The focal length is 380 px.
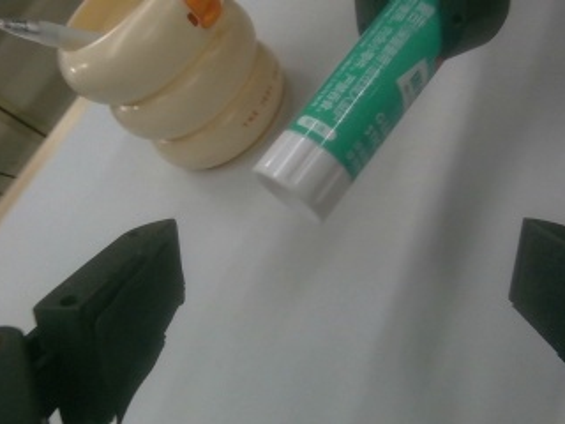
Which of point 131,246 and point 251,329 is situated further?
point 251,329

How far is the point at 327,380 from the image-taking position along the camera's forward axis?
0.158 meters

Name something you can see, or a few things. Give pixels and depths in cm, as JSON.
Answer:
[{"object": "white cap", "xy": [301, 174], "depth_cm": 10.0}, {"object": "cup", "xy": [179, 80], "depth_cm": 20.3}]

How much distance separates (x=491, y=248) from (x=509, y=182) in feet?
0.102

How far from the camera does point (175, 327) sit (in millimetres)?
212

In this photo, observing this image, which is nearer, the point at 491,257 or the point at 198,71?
the point at 491,257

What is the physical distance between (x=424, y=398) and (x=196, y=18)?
19.2cm

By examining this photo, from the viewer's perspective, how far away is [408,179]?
183mm

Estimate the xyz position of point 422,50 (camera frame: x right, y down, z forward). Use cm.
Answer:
(4.0, -4.7, 10.8)

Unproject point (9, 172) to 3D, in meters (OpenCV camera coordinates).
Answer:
(-0.893, -0.130, 1.312)

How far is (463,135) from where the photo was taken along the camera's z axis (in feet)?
0.587

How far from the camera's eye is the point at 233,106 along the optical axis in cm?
22.5

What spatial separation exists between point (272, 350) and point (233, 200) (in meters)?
0.095

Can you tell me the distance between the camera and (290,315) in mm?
180

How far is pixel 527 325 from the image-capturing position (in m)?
0.131

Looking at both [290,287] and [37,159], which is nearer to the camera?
[290,287]

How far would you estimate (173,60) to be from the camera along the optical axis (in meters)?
0.192

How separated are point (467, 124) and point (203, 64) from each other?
137 millimetres
